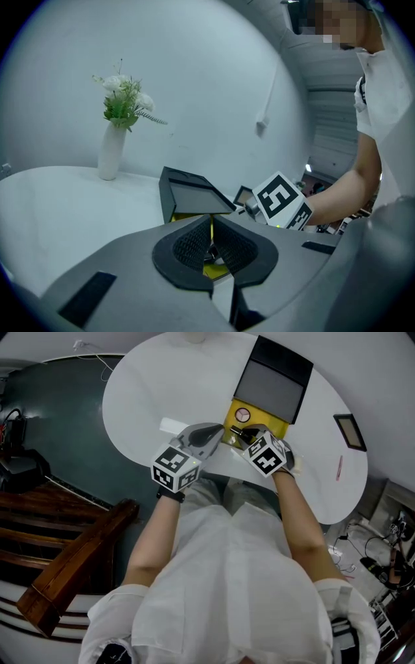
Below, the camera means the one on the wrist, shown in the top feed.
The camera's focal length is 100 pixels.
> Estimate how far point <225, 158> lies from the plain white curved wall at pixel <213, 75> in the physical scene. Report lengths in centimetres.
Approximately 48.0 centimetres
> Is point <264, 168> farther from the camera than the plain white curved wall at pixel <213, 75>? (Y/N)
Y
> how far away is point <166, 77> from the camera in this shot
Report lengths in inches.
Approximately 13.7 inches
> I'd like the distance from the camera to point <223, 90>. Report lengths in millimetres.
Approximately 482 millimetres
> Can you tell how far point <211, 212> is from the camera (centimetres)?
Approximately 25.3 centimetres
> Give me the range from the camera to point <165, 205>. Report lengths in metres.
Approximately 0.250 metres
